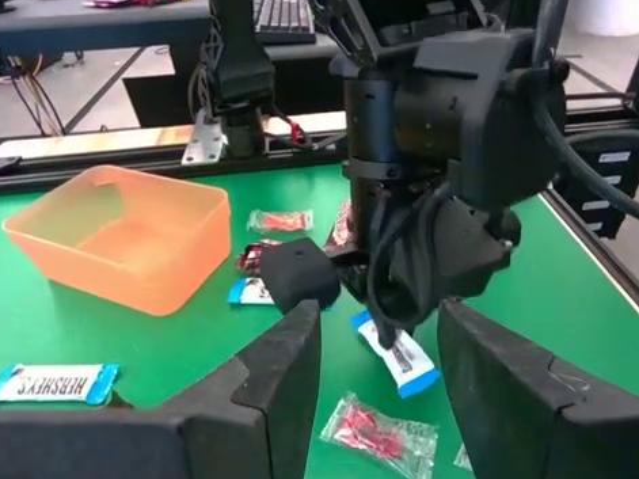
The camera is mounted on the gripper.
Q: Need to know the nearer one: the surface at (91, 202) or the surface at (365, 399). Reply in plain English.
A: Of the surface at (365, 399) and the surface at (91, 202), the one nearer the lens is the surface at (365, 399).
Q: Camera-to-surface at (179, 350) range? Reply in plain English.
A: Along the camera's viewing axis, the surface at (179, 350) is 36.8 cm out.
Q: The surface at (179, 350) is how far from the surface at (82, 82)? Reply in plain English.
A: The surface at (82, 82) and the surface at (179, 350) sit about 381.1 cm from each other.
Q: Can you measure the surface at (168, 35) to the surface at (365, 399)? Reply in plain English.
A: Going straight from the surface at (168, 35) to the surface at (365, 399) covers 73.1 cm.
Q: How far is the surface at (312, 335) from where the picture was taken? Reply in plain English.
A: The z-distance from the camera to the surface at (312, 335) is 8.8 cm.
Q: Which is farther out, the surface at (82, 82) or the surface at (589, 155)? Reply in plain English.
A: Looking at the surface at (82, 82) and the surface at (589, 155), the one further back is the surface at (82, 82).
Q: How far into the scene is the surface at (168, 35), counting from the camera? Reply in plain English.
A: The surface at (168, 35) appears at a camera distance of 78.6 cm.
